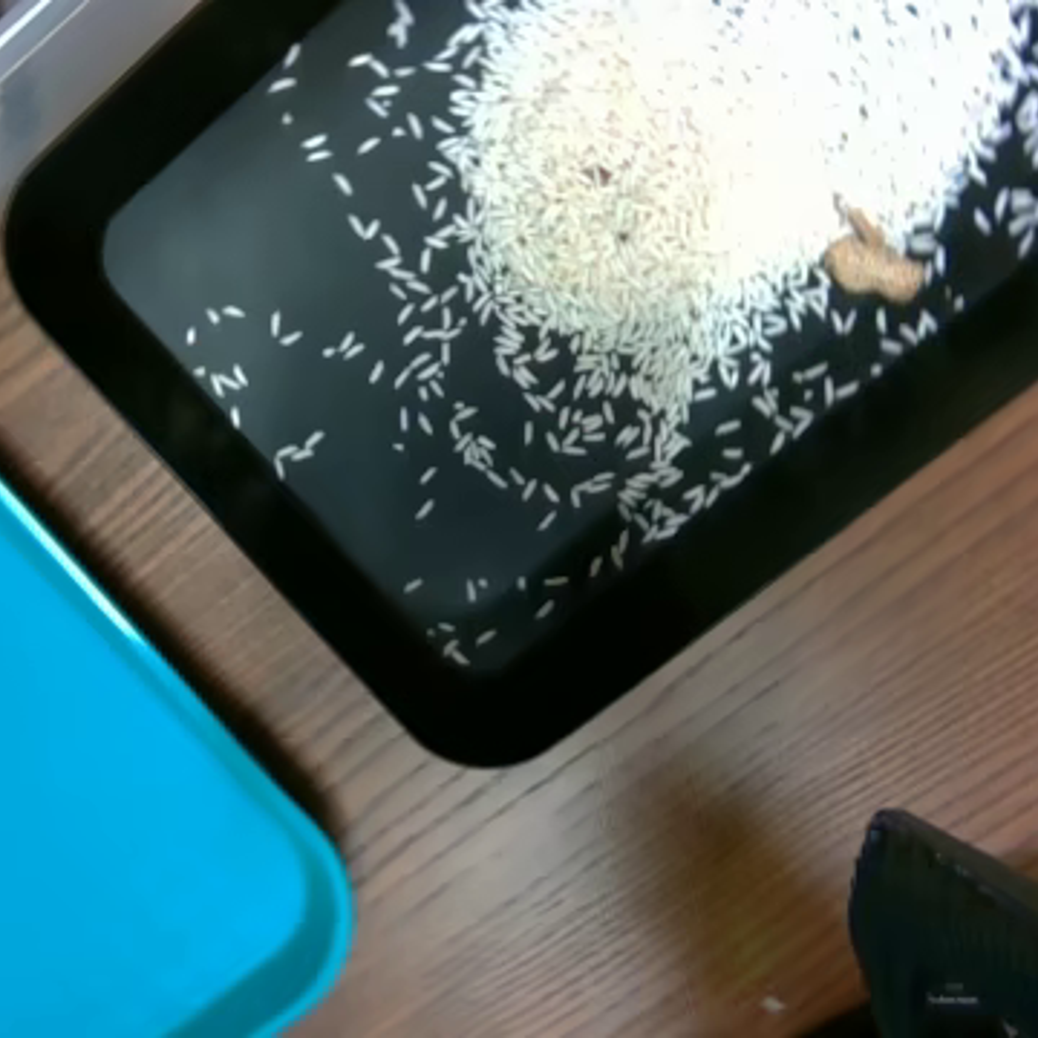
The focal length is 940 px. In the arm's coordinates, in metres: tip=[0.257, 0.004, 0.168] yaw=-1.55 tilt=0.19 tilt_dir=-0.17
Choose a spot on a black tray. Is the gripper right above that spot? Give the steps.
Black tray: at (136, 168)
Where the gripper would land: (381, 490)
Offset right in the picture ≈ -0.063 m
Offset up in the picture ≈ 0.085 m
Picture right, in the arm's axes = (cos(yaw), sin(yaw)) = (cos(-1.55), sin(-1.55)) = (0.021, -1.000)
Picture up, in the arm's axes = (-sin(yaw), cos(yaw)) = (1.000, 0.021)
Move = offset right · picture right + offset up · picture up = -0.063 · (0.021, -1.000) + 0.085 · (1.000, 0.021) = (0.084, 0.065) m
New position = tip + move = (0.257, 0.004) + (0.084, 0.065) = (0.341, 0.069) m
Distance to move = √(0.084² + 0.065²) = 0.106 m
Lined up (within 0.02 m)? 0.106 ≥ 0.02, so no
